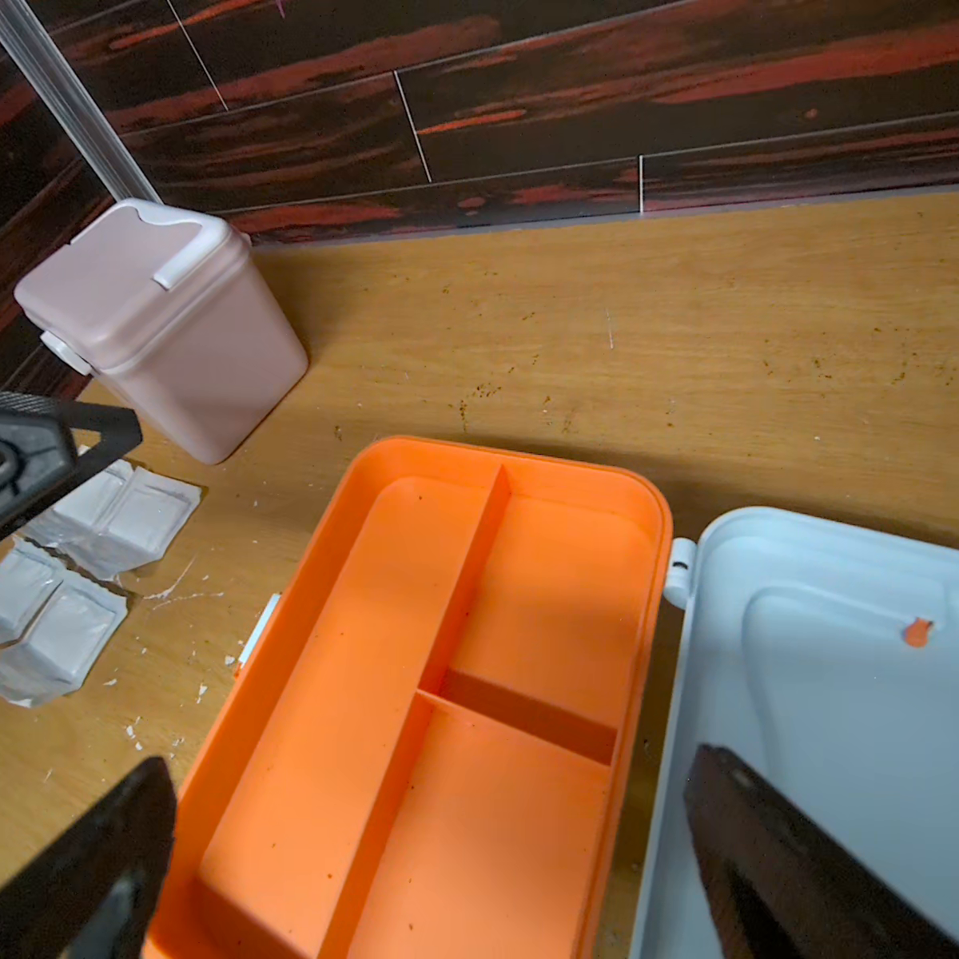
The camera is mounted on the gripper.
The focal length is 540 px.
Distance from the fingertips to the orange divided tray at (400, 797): 13.3 centimetres.
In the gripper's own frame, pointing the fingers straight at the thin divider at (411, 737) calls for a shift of 0.6 centimetres to the left and 9.2 centimetres down.
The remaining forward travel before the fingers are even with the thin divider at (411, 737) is 8.3 centimetres.
